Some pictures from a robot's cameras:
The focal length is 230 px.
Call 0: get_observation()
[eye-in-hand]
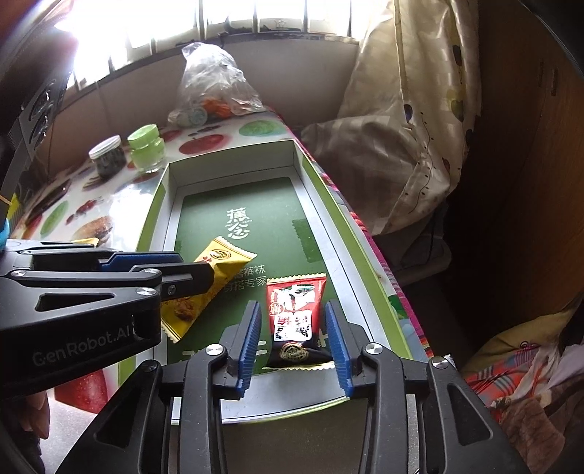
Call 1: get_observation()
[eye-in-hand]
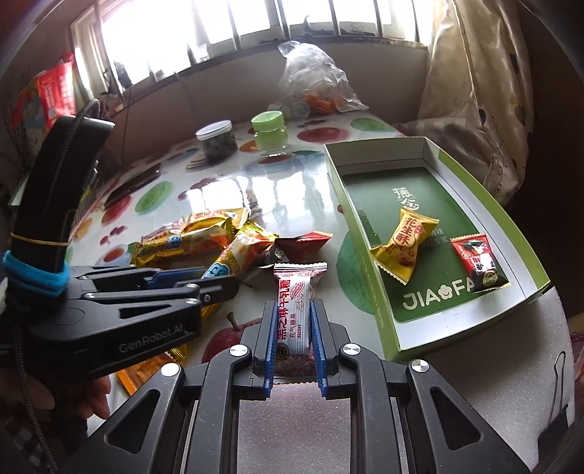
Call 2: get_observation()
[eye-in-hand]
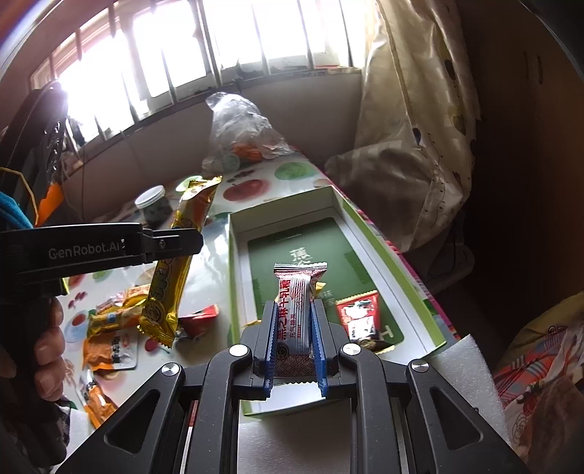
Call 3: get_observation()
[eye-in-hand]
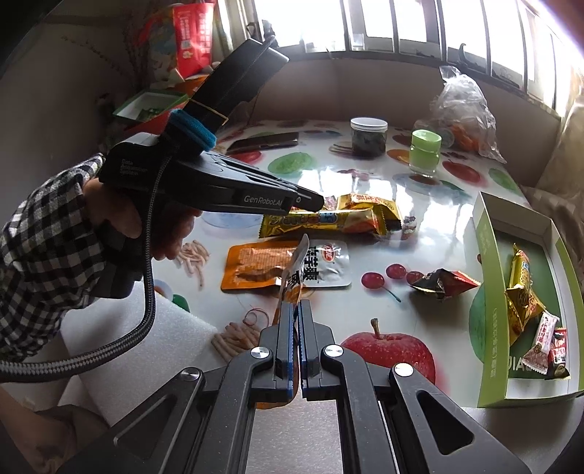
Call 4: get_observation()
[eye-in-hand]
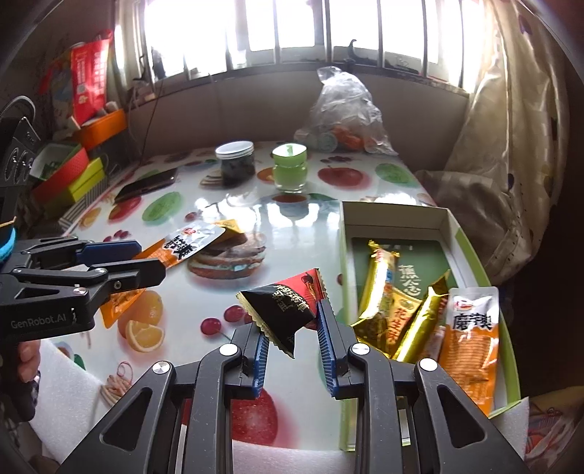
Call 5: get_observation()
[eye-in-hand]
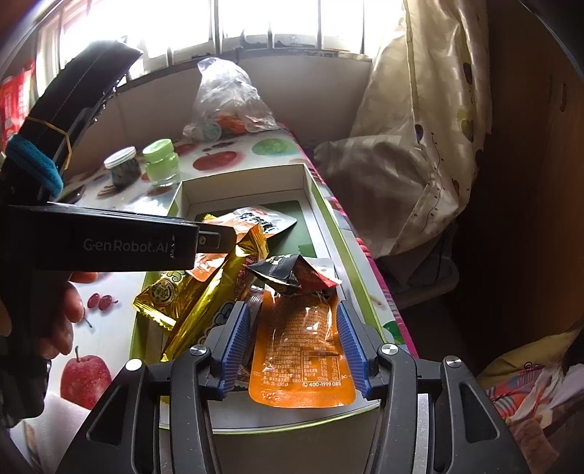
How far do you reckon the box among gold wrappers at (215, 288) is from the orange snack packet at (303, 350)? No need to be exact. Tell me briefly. Somewhere around 6 centimetres.
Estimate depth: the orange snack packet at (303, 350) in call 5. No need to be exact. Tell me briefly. Roughly 11 centimetres.
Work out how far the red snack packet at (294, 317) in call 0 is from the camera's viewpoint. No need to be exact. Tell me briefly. Approximately 12 centimetres.
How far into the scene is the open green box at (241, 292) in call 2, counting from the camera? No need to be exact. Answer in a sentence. It's roughly 23 centimetres from the lens.
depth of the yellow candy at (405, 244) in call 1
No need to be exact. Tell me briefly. Roughly 15 centimetres from the viewpoint.
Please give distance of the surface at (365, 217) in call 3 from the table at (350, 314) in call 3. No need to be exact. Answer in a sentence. My estimate is 10 centimetres.
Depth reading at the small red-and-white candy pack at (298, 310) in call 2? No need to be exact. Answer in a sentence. It's about 11 centimetres away.
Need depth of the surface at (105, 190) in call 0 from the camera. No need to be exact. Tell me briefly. 26 centimetres from the camera.
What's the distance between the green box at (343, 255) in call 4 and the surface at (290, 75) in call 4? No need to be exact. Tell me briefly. Somewhere around 54 centimetres.
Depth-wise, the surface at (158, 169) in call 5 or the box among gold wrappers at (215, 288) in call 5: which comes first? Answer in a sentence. The box among gold wrappers at (215, 288) in call 5 is closer.
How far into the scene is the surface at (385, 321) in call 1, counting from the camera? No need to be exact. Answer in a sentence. That's 11 centimetres.
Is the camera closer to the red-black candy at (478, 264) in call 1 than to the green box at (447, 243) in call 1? Yes
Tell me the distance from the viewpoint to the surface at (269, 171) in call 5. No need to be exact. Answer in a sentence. The camera is 25 centimetres from the surface at (269, 171) in call 5.
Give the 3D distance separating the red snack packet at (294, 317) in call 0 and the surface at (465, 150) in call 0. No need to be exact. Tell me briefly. Estimated: 56 centimetres.
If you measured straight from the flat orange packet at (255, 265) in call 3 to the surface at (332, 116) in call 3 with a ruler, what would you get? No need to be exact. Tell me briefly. About 58 centimetres, straight-line.
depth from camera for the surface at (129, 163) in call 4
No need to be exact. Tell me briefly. 60 centimetres.
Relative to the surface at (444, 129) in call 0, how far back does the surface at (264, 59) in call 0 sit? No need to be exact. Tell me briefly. 8 centimetres behind.
